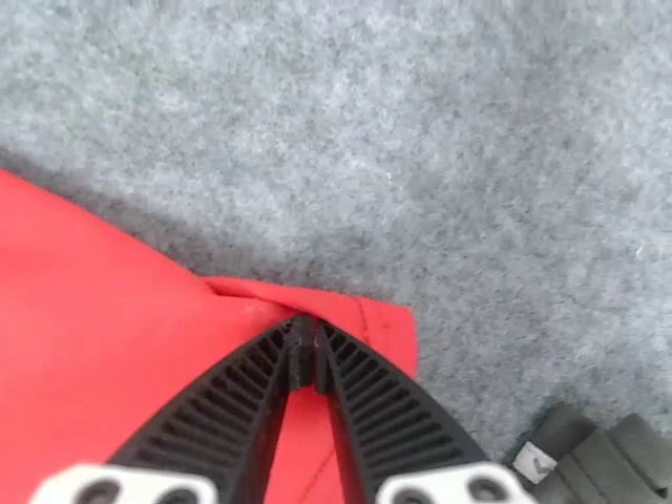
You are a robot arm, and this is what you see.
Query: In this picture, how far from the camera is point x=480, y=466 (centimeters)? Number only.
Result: 7.7
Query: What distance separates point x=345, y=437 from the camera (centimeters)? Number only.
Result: 9.3
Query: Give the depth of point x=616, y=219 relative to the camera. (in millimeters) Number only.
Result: 166
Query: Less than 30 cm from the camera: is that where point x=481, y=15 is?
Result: yes
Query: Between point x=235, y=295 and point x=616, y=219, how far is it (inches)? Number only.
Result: 5.2
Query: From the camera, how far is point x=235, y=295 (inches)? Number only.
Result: 5.0
